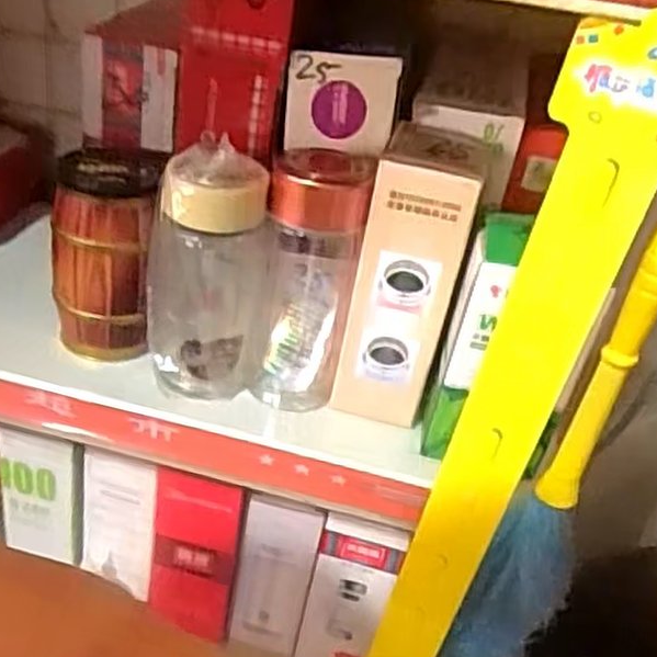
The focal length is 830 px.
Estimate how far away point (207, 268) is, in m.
0.532
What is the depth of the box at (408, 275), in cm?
55.4
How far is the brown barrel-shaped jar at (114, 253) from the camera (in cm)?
60.2
